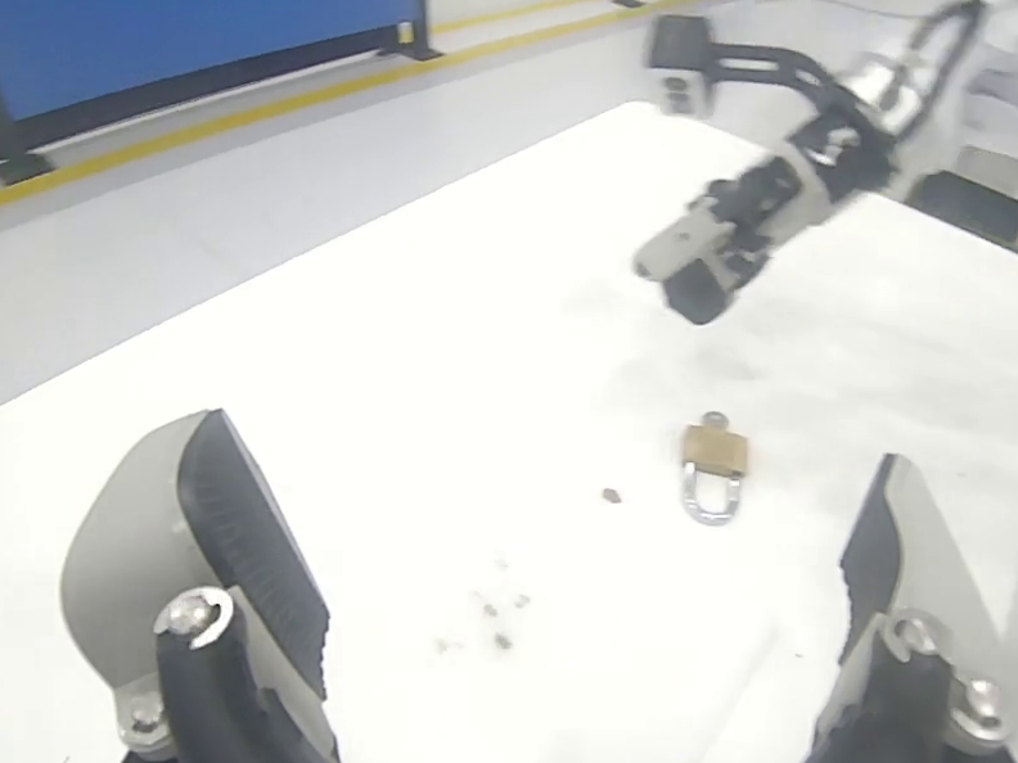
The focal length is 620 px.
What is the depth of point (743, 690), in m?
0.324
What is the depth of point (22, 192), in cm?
157.4
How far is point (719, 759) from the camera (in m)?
0.299
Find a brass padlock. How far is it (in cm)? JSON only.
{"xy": [714, 451], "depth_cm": 42.2}
